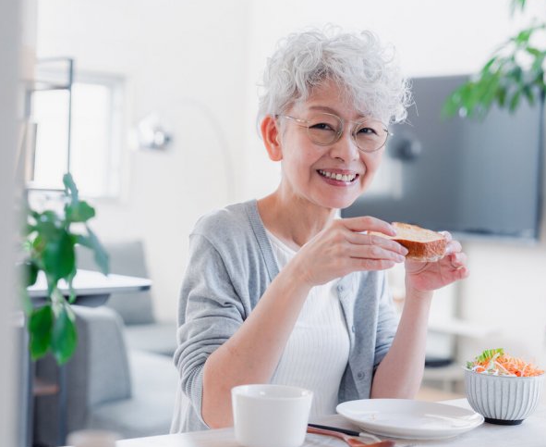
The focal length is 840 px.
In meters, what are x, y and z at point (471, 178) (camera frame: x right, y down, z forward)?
(0.99, -0.22, 4.17)

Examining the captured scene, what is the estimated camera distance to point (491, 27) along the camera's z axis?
4.19 m

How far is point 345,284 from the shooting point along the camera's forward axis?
1.70 meters

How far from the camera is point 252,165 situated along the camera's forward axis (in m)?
5.77

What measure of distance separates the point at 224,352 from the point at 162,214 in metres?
4.17

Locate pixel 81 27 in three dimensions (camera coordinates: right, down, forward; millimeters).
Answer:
(-1145, -1172, 5069)

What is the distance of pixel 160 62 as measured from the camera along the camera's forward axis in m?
5.45

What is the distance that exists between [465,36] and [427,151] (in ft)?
2.02

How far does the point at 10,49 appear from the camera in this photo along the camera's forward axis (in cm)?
51

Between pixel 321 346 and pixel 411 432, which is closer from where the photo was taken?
pixel 411 432

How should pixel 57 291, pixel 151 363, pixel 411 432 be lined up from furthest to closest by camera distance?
pixel 151 363 > pixel 411 432 > pixel 57 291

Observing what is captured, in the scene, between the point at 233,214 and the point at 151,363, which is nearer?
the point at 233,214

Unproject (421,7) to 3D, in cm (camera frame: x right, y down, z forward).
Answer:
(81, -117, 459)

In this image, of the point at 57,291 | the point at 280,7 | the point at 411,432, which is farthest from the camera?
the point at 280,7

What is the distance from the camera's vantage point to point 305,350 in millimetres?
1583

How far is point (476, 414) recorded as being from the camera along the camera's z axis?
1.27m

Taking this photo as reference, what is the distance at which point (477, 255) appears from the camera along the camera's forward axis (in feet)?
14.0

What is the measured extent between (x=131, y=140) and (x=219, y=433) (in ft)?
13.5

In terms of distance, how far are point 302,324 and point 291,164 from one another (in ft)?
1.00

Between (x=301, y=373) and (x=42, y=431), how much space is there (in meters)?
2.35

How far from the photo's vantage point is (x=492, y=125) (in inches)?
160

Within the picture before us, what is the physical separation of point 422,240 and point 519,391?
0.95 ft

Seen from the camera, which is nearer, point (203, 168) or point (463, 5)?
point (463, 5)
